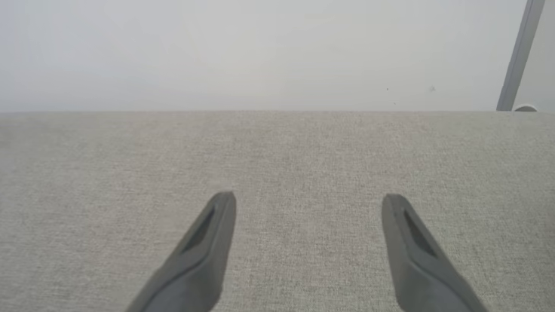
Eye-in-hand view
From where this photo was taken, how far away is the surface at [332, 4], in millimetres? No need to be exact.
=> 487 millimeters
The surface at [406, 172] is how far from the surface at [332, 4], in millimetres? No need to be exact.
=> 298 millimeters
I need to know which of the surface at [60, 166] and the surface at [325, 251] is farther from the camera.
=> the surface at [60, 166]
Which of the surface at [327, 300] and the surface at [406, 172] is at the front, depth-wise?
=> the surface at [327, 300]
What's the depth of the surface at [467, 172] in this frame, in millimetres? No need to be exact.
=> 282 millimeters
